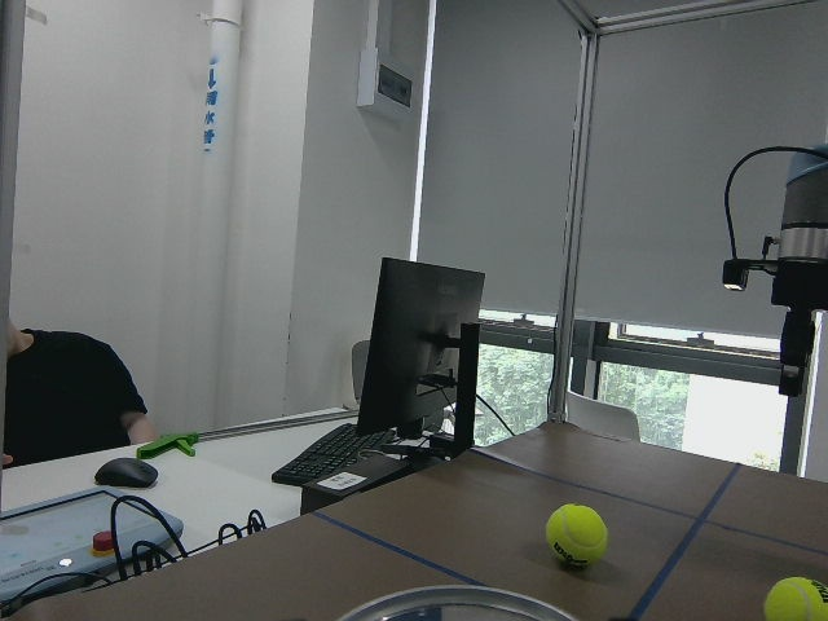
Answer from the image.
The nearer to the camera, of the monitor near (421, 368) and the ball near (576, 529), is the ball.
